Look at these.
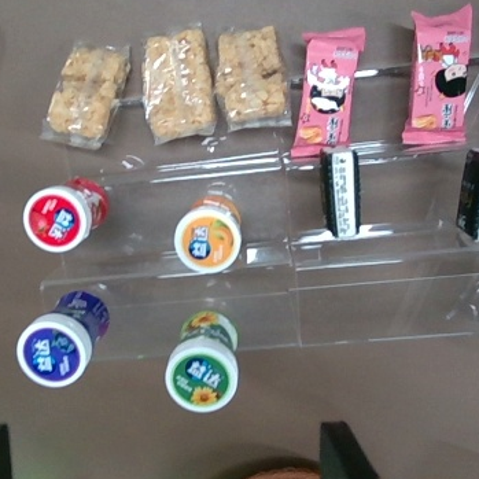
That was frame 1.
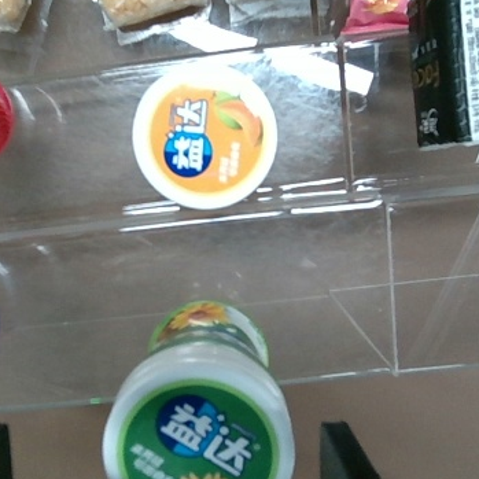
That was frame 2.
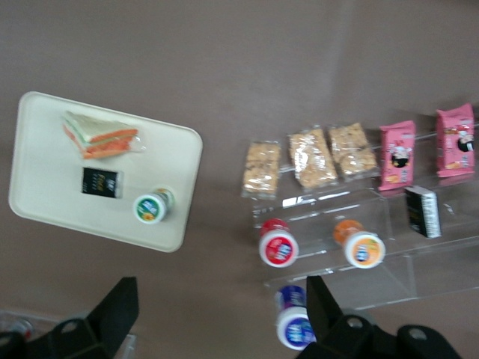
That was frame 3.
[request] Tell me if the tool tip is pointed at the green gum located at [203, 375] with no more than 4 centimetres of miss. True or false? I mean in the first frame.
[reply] false
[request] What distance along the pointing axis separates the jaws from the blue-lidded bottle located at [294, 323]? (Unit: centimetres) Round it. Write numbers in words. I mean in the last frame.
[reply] twenty-one centimetres
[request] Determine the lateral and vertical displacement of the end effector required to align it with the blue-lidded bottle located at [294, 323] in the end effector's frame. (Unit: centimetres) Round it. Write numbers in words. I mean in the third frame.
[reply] right: eight centimetres, down: seventeen centimetres
